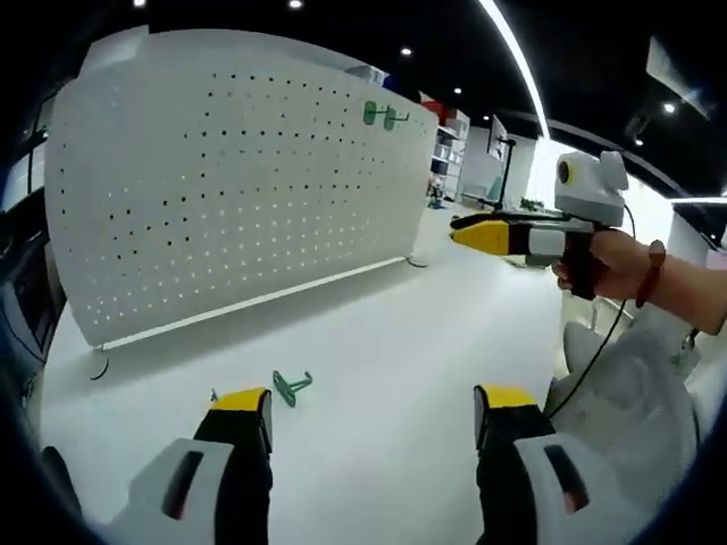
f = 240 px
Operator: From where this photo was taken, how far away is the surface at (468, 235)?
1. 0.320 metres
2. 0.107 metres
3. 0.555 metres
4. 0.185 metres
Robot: 4. 0.185 metres
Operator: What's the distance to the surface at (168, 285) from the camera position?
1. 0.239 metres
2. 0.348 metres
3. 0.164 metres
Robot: 1. 0.239 metres
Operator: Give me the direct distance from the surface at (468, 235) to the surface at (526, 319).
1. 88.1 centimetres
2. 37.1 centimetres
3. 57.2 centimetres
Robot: 2. 37.1 centimetres
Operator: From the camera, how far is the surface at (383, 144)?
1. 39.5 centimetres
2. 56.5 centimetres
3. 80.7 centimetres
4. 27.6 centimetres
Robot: 1. 39.5 centimetres
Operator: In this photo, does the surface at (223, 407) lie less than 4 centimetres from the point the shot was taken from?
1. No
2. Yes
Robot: 1. No
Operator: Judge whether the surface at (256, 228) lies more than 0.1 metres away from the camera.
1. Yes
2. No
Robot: 1. Yes
